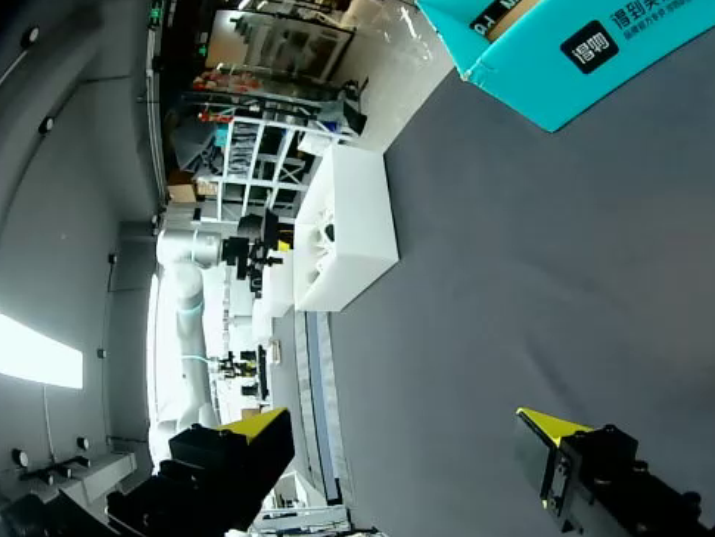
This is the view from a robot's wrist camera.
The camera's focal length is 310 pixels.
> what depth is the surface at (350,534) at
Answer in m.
Roughly 1.528 meters.
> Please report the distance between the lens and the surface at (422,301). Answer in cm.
Roughly 55.6 centimeters.
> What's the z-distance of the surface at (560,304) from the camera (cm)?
Roughly 29.5 centimeters.
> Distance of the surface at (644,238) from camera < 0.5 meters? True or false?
True.
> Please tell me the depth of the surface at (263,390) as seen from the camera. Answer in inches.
Roughly 143.6 inches.
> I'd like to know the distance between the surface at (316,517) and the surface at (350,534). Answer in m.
Roughly 0.281 meters.
